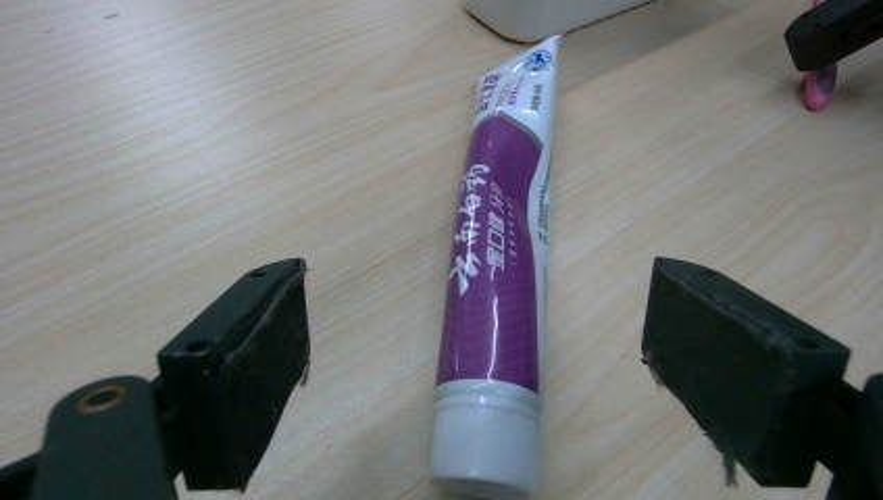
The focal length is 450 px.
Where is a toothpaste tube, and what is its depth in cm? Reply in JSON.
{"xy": [486, 438], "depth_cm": 10.9}
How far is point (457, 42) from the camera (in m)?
0.257
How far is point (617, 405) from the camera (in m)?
0.139
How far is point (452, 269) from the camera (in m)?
0.141
